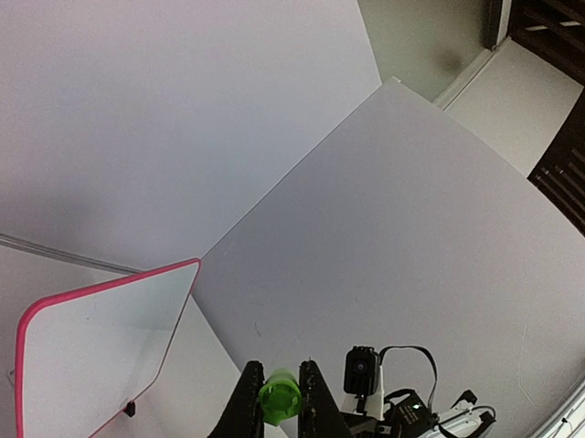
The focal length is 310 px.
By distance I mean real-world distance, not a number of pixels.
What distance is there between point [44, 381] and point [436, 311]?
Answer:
Around 788 millimetres.
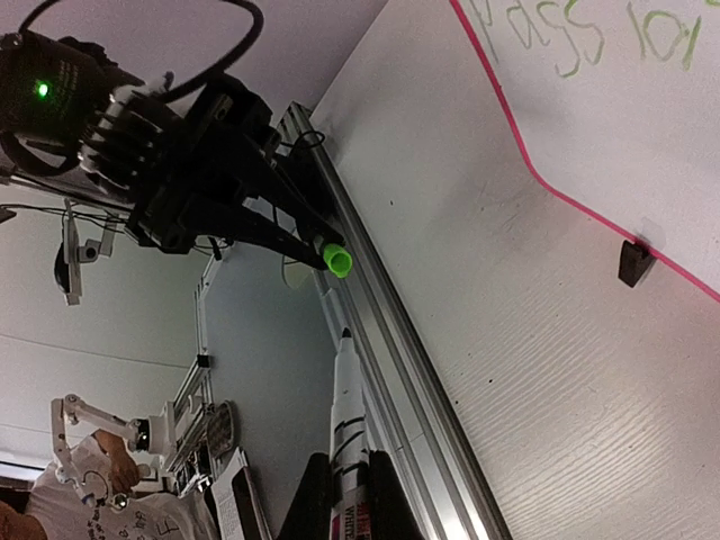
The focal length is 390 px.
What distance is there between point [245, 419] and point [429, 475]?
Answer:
Around 393 millimetres.
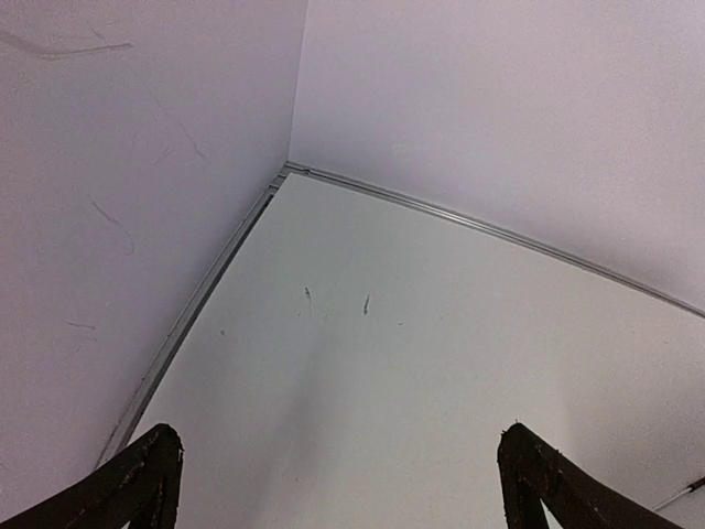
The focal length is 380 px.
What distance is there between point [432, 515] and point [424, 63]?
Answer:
Around 490 millimetres.
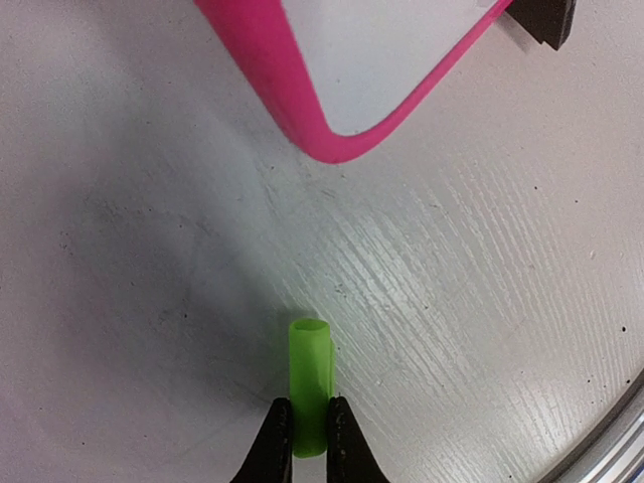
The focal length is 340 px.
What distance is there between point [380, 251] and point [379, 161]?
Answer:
Around 26 millimetres.
